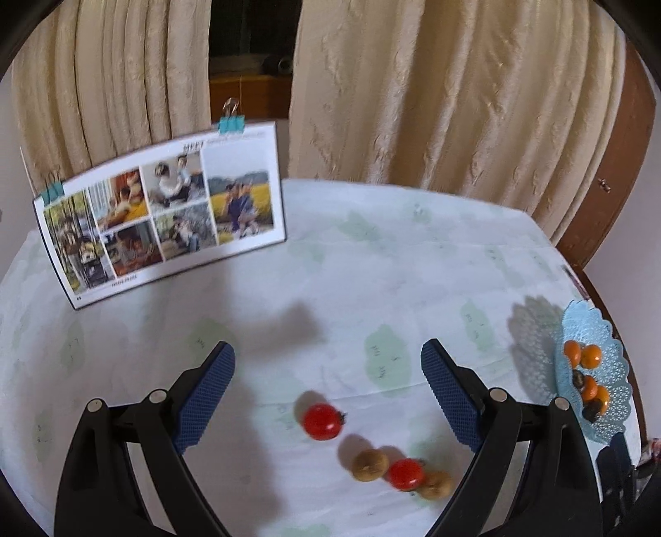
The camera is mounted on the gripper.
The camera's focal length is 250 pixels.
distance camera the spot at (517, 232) 0.412 m
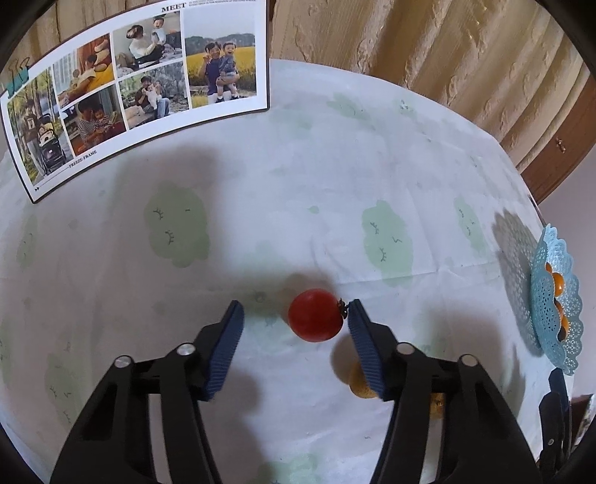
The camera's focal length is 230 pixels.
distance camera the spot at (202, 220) 0.145 m
